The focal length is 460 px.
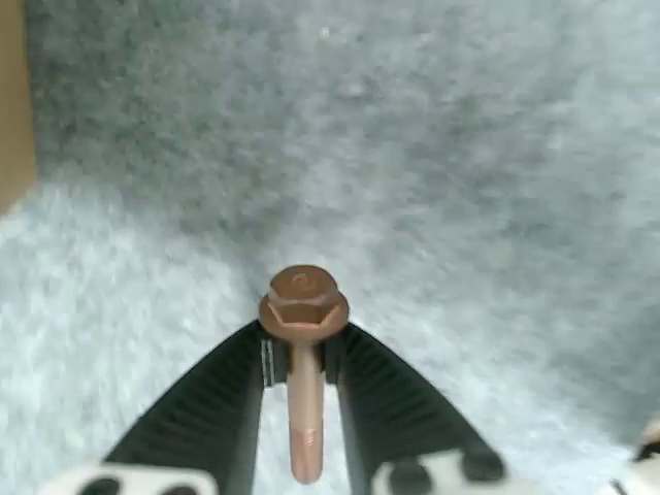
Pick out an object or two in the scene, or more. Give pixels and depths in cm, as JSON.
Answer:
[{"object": "copper-coloured bolt", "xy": [301, 310], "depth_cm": 11.3}]

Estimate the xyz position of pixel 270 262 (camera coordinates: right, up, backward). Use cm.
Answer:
(-1.9, -0.5, -15.2)

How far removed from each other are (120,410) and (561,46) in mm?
190

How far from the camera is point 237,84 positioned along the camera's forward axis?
4.88 inches

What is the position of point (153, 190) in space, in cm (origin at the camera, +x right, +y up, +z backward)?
(-5.1, 1.7, -13.5)

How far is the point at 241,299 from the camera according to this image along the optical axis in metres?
0.157

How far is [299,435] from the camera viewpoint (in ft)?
0.440

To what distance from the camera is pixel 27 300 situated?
14.8cm

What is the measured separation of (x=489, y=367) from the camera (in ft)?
0.613

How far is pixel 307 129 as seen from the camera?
0.433ft

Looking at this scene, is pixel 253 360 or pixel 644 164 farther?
pixel 644 164

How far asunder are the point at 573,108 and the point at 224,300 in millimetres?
125

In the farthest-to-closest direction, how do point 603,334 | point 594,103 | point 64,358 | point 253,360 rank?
point 603,334
point 64,358
point 594,103
point 253,360

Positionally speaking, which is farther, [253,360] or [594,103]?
[594,103]

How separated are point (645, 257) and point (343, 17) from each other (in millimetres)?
138

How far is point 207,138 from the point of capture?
0.427 feet

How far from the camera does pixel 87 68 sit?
118 mm

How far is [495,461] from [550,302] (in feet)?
0.374
